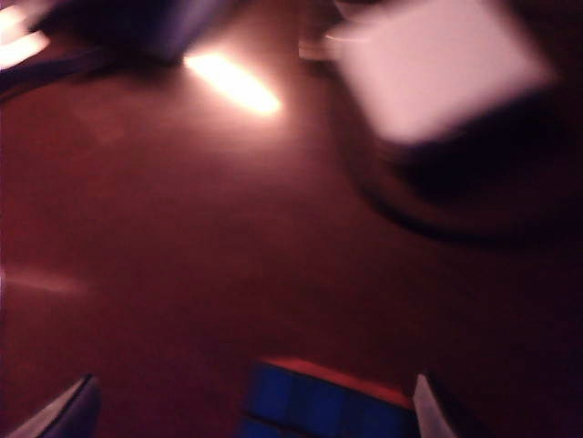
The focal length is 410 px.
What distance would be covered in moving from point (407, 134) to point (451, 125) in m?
0.02

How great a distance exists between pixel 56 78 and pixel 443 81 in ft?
0.89

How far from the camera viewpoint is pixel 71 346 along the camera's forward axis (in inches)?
9.37

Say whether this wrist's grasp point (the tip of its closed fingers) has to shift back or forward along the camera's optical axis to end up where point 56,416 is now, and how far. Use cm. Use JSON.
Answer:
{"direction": "back", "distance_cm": 1.7}

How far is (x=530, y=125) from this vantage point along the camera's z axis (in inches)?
8.58

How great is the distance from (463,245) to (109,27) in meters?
0.28

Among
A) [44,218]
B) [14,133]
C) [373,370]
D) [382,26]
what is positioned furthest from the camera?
[14,133]

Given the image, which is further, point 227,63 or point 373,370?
point 227,63

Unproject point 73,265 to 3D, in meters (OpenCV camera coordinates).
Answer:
(-0.136, 0.029, 0.254)

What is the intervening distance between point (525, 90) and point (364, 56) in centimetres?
8.1

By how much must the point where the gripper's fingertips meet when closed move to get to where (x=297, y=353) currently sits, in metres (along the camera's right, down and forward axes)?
(0.009, 0.031, 0.114)

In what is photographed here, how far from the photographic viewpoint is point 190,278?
23.5 cm

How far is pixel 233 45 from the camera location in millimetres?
280

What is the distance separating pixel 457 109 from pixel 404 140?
1.13 inches

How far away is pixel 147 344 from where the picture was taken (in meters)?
0.23

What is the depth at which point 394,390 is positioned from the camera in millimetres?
195

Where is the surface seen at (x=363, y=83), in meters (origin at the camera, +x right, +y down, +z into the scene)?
(0.035, -0.070, 0.217)

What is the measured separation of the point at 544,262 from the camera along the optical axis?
0.20 meters

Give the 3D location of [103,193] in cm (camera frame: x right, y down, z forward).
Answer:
(-12.3, -1.5, 26.6)

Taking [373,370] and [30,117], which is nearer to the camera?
[373,370]

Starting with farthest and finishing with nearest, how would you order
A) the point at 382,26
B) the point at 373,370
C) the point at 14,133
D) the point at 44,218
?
1. the point at 14,133
2. the point at 44,218
3. the point at 382,26
4. the point at 373,370

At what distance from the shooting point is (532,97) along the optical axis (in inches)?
8.48

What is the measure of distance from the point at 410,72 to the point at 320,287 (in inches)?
4.69

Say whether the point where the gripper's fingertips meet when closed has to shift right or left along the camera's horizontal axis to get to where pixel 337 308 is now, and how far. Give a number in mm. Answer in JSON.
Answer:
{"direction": "right", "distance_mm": 30}

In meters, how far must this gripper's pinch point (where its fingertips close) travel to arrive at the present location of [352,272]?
0.13

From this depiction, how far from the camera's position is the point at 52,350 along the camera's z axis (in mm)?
240

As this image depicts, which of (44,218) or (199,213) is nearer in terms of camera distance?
(199,213)
